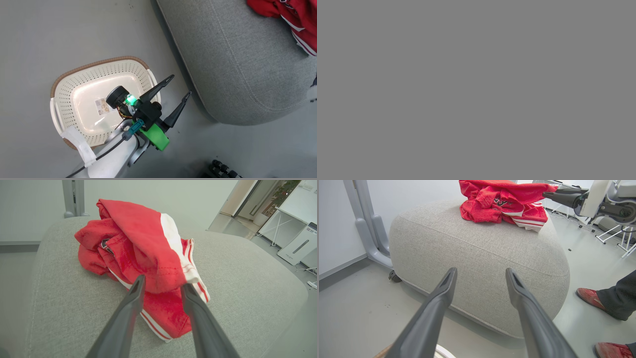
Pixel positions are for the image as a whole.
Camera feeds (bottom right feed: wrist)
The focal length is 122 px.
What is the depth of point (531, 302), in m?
0.07
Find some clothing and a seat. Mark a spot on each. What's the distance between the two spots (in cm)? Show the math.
Clothing: at (502, 202), depth ≈ 31.6 cm
Seat: at (480, 254), depth ≈ 28.1 cm
Difference in the image plane ≈ 15.1 cm
Depth difference = 31.6 − 28.1 = 3.5 cm
Total distance = √(difference in the image plane² + depth difference²) = √(15.1² + 3.5²) = 15.5 cm
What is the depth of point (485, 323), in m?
0.36
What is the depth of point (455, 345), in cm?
39.5
